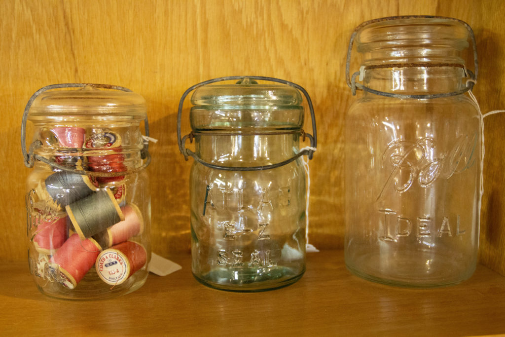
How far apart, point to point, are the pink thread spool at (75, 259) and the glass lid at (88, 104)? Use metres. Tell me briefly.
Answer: Somewhere around 0.116 m.
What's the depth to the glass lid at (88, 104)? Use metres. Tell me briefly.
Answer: I'd say 0.546 m.
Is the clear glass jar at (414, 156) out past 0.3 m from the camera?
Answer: yes
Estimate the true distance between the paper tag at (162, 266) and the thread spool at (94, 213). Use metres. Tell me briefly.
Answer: Approximately 0.096 m.
